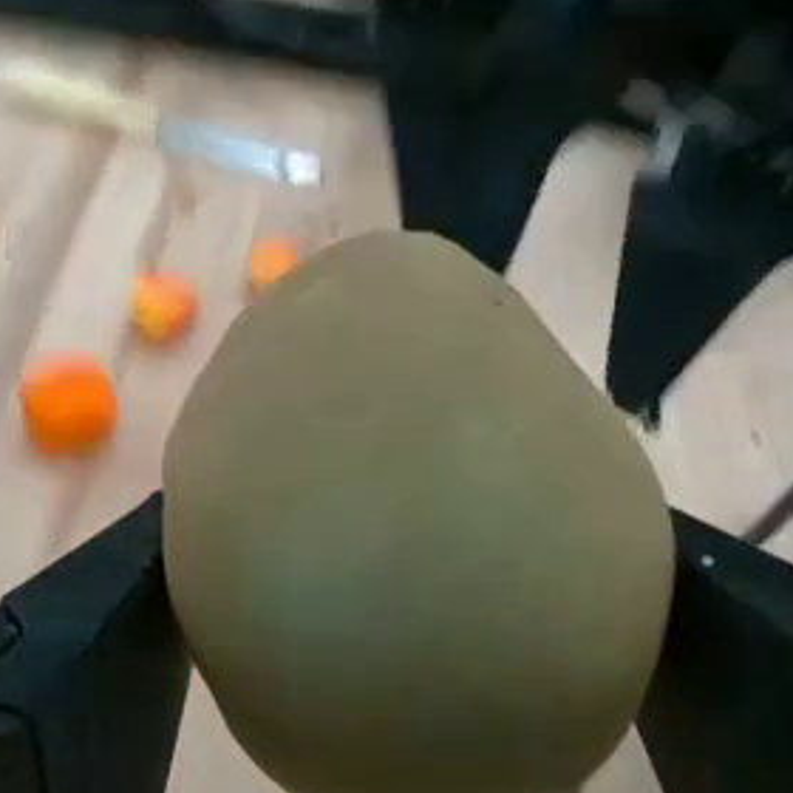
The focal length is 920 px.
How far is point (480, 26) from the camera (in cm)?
17.0
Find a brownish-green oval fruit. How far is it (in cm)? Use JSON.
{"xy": [420, 542], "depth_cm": 7.0}
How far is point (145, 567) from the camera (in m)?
0.082
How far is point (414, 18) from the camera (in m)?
0.181
